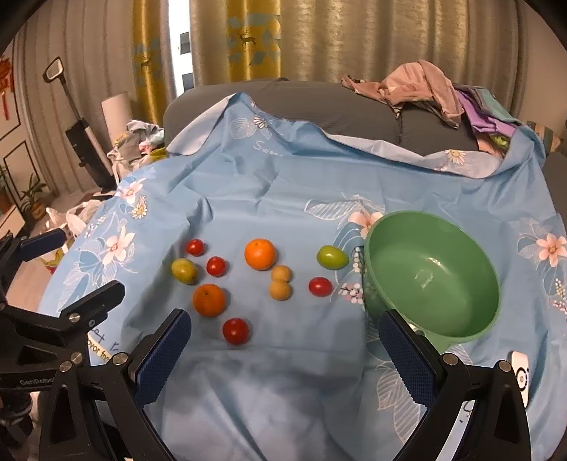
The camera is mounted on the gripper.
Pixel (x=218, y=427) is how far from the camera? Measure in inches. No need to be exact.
6 in

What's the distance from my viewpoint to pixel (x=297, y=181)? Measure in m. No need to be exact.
0.49 m

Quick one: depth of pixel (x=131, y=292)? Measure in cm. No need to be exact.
29 cm

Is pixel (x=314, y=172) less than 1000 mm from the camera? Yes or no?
yes

